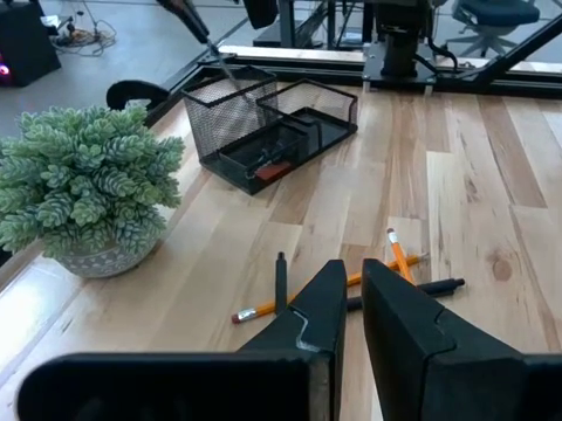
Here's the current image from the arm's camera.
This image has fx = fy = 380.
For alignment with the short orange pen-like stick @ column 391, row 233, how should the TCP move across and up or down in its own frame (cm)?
To center the short orange pen-like stick @ column 391, row 233 on the tool axis, the gripper moves 5.6 cm right and 9.5 cm down.
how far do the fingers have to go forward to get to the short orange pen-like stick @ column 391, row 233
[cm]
Approximately 26.0 cm.
